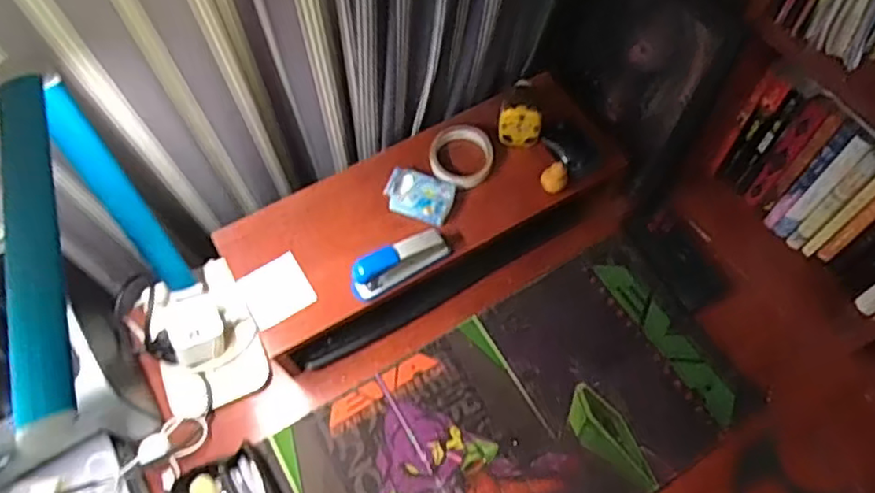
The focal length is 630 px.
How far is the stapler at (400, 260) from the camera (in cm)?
76.1
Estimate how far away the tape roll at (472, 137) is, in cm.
84.8
